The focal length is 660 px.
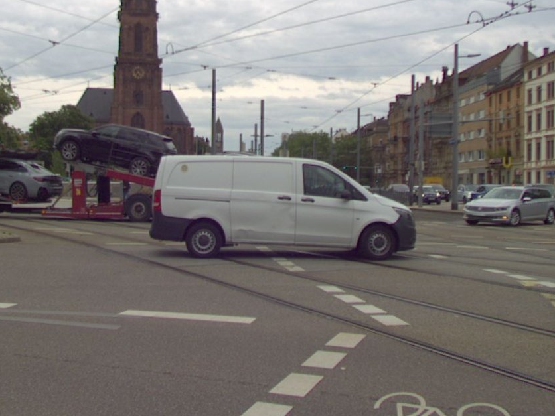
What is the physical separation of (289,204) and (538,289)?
4.42m

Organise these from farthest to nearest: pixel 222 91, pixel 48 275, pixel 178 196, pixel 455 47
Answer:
1. pixel 455 47
2. pixel 222 91
3. pixel 178 196
4. pixel 48 275

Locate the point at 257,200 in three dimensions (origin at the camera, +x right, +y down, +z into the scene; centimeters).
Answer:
(-39, -14, 1197)

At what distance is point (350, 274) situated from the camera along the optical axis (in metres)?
10.4

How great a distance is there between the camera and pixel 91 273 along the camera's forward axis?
9.95 metres

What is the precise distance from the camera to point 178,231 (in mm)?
11925

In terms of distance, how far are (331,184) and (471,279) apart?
3.09 meters

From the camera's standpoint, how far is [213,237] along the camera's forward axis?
11943 millimetres

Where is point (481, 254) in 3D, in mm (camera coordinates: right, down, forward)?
(4038, 895, 13845)

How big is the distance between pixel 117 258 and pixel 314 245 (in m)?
3.61

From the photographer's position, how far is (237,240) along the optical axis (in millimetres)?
11994

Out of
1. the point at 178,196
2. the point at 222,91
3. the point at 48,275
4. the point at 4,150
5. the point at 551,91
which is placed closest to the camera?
the point at 48,275

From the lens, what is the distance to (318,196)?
39.7ft

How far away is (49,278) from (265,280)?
10.4 ft

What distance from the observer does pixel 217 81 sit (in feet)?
116

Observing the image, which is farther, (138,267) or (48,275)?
(138,267)

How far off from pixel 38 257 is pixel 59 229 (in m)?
7.96

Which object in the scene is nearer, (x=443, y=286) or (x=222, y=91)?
(x=443, y=286)

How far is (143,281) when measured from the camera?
903 cm

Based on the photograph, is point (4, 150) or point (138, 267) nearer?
point (138, 267)

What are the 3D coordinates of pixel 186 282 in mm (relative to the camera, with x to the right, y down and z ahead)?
(-1282, 1000, 9152)

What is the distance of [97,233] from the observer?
18134mm

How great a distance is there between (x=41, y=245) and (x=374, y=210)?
723 centimetres
